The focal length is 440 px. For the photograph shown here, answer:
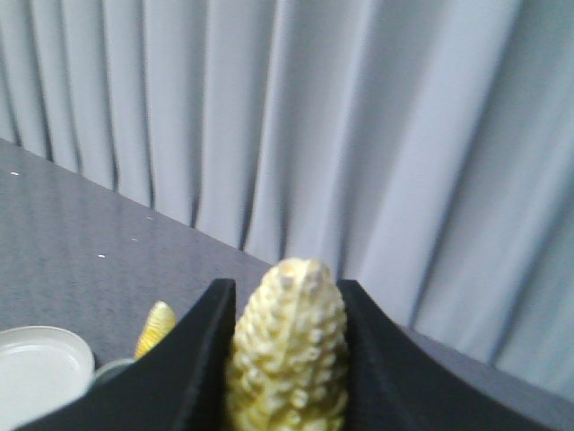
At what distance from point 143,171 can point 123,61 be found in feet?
0.740

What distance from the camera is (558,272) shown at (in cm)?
56.8

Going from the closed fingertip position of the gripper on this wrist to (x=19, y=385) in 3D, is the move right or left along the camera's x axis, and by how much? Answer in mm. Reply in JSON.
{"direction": "left", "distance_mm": 340}

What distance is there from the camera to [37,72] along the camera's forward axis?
1076 mm

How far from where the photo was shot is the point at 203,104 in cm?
81.5

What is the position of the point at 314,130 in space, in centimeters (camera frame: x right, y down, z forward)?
(4.3, -11.2, 69.0)

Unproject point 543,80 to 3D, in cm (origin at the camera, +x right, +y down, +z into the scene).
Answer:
(28.7, -13.7, 49.9)

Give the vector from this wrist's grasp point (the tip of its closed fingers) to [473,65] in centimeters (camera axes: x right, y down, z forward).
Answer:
(21.4, -18.7, 38.9)

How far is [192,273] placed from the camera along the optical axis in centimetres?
79.8

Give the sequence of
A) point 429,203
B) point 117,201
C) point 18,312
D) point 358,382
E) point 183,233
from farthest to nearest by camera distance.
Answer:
point 117,201 > point 183,233 > point 18,312 > point 429,203 > point 358,382

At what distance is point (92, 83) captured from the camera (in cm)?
94.2

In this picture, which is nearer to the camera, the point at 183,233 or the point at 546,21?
the point at 546,21

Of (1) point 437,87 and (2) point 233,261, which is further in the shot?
(2) point 233,261

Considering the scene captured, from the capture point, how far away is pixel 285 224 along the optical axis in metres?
0.798

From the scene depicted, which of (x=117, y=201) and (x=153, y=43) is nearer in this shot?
(x=153, y=43)

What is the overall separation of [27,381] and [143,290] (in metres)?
0.215

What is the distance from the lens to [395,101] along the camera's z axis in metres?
0.602

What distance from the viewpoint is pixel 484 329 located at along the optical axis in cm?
64.4

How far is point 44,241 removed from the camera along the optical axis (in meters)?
0.853

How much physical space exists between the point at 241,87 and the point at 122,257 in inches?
15.11

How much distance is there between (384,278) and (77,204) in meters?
0.689

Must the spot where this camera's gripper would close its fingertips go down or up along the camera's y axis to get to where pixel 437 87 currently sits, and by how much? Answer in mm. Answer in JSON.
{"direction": "up", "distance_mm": 171}

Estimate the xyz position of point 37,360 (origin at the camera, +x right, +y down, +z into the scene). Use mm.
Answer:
(-334, 212, 599)

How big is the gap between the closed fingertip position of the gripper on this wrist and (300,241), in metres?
0.676

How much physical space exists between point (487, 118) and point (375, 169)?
0.547ft

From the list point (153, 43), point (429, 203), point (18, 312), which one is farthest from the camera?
point (153, 43)

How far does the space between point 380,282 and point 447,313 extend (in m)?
0.108
